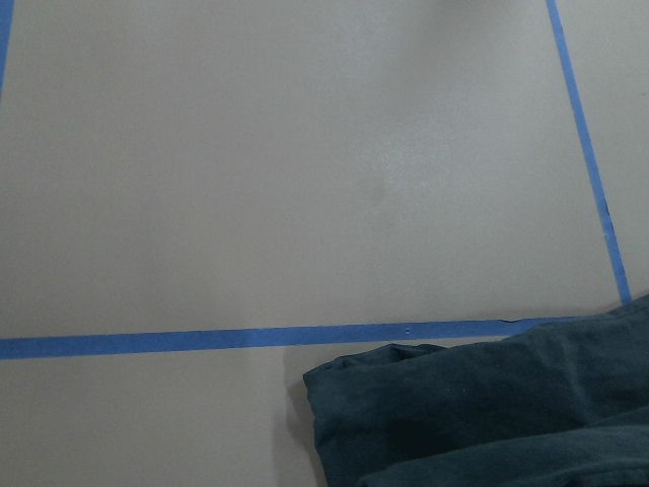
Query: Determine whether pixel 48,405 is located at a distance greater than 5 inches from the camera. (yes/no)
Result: Yes.
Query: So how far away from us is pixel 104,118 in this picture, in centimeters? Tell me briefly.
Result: The camera is separated from pixel 104,118 by 27.2 centimeters.
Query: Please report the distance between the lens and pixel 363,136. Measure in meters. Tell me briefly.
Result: Relative to the camera, pixel 363,136 sits at a depth of 0.312 meters.
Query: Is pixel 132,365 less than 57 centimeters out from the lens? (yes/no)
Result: Yes.
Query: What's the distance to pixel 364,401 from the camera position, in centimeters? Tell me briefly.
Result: The z-distance from the camera to pixel 364,401 is 24.9 centimeters.
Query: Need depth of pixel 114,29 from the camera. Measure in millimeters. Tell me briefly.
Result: Relative to the camera, pixel 114,29 sits at a depth of 289 millimeters.
